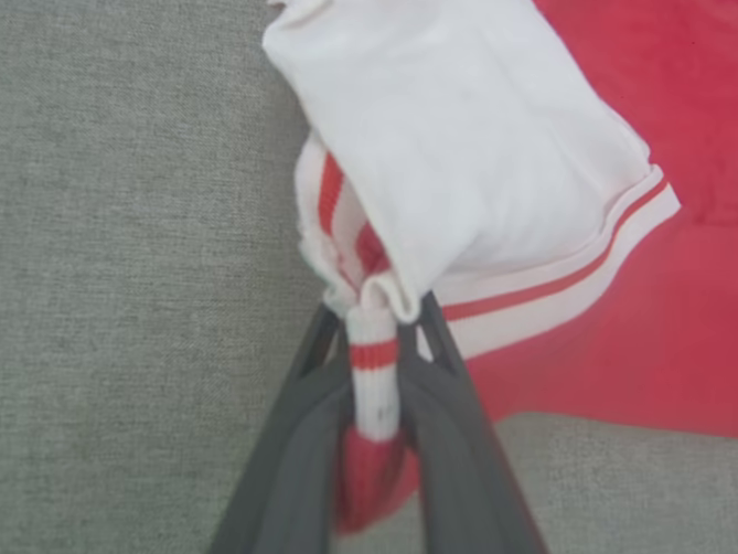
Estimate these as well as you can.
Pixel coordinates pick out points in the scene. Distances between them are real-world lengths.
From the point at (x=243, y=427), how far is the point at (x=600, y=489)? about 5.0in
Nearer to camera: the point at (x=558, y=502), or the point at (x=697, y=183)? the point at (x=558, y=502)
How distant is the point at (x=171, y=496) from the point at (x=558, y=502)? about 5.0in
